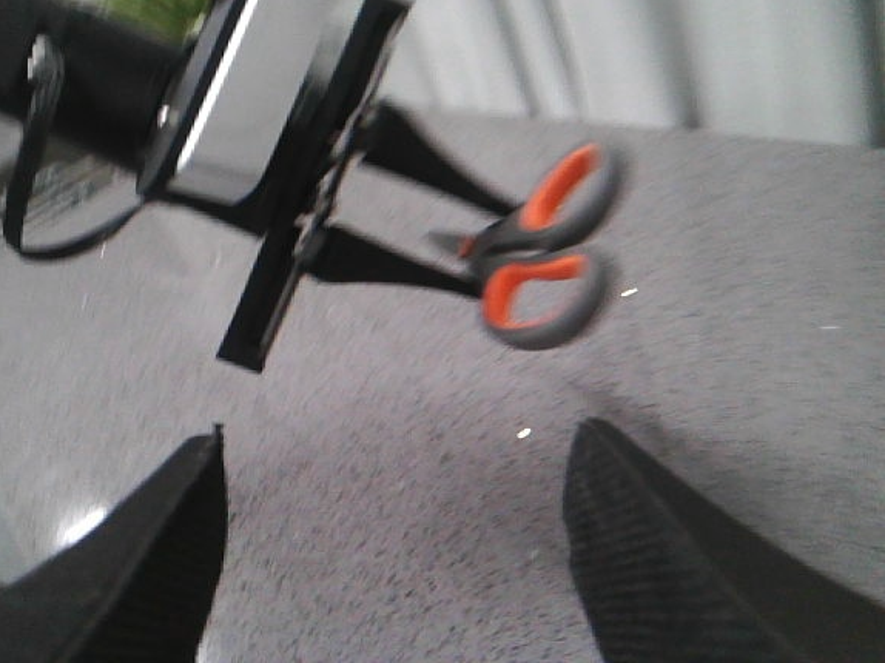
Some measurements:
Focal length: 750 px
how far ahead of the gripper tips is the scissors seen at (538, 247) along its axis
17.5 cm

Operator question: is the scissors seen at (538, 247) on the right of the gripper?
yes

